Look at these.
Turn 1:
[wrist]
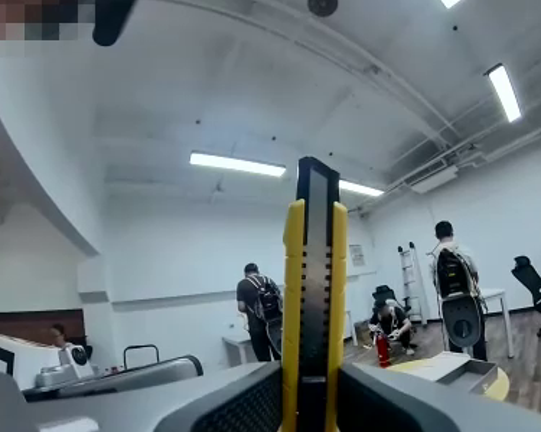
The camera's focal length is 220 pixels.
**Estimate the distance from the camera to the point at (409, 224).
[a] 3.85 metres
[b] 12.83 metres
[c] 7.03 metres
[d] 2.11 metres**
a

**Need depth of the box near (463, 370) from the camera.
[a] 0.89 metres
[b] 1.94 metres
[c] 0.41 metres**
c

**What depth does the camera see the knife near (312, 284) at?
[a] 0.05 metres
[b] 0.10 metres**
b

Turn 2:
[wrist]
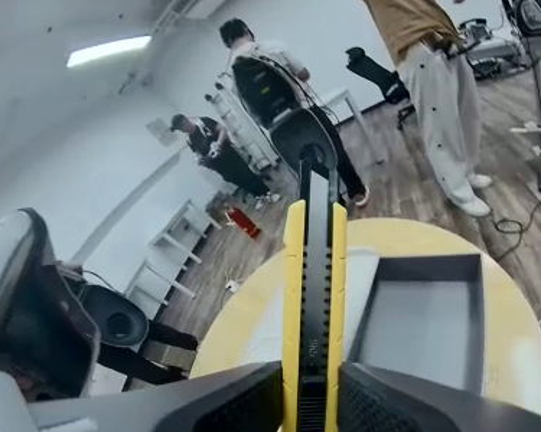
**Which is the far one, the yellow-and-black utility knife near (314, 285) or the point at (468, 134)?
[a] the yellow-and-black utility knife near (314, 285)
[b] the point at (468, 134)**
b

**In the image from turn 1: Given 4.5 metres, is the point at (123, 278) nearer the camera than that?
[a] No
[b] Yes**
b

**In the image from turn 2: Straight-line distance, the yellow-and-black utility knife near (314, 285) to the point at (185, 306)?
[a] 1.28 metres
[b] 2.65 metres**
b

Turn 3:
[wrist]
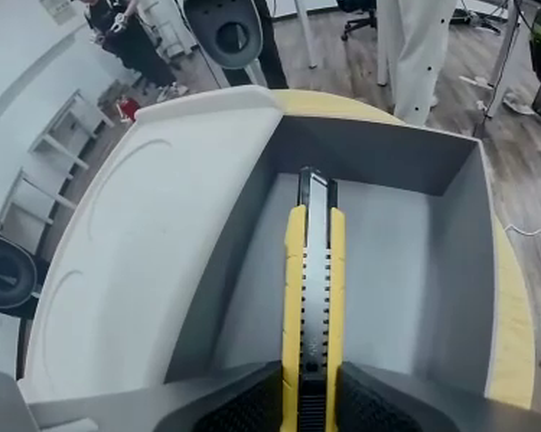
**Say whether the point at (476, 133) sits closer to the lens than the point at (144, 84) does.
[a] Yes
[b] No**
a

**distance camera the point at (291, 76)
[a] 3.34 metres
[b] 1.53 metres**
b

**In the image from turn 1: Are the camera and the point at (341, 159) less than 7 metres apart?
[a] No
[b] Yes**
b

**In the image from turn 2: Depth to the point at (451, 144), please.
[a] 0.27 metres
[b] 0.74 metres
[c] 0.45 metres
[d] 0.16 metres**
b

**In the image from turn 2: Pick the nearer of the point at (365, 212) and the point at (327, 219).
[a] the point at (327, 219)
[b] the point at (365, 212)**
a

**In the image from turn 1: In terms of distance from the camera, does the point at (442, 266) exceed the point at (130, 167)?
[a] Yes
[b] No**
b

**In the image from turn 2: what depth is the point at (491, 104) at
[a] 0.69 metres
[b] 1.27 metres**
b

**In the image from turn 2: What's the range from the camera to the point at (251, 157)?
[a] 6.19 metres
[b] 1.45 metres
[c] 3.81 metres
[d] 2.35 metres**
c

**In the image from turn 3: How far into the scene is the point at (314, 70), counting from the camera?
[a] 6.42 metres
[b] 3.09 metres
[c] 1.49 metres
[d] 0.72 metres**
c

